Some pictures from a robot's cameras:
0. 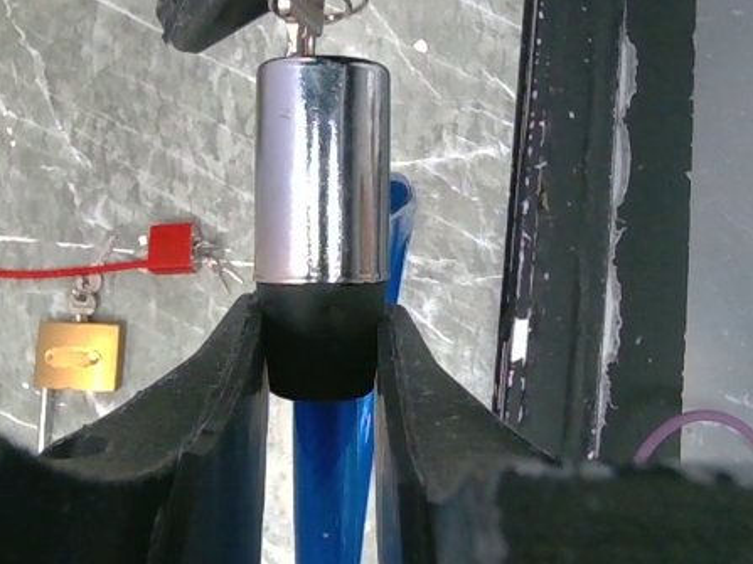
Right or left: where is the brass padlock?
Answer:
left
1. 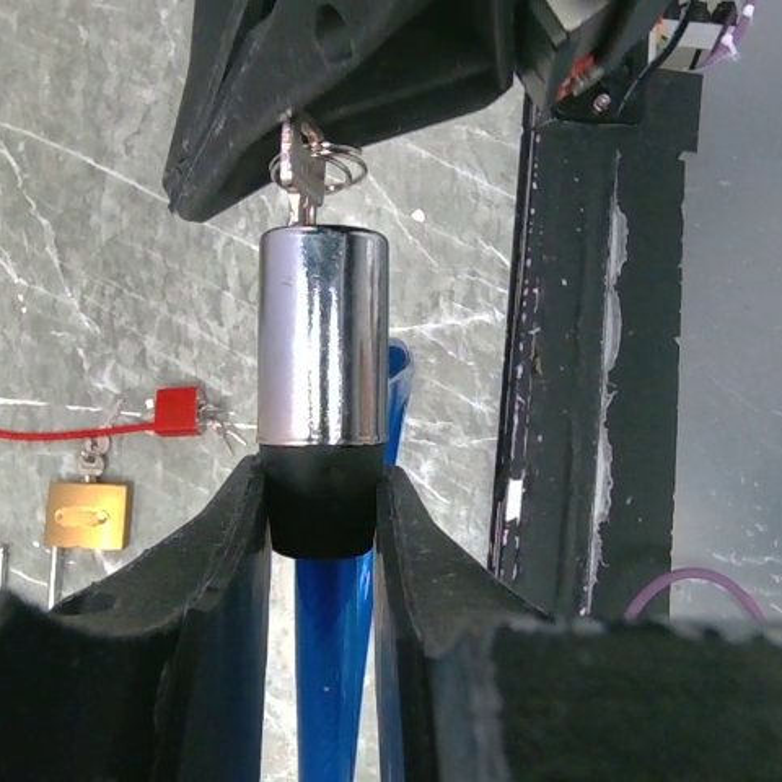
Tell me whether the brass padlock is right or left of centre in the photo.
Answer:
left
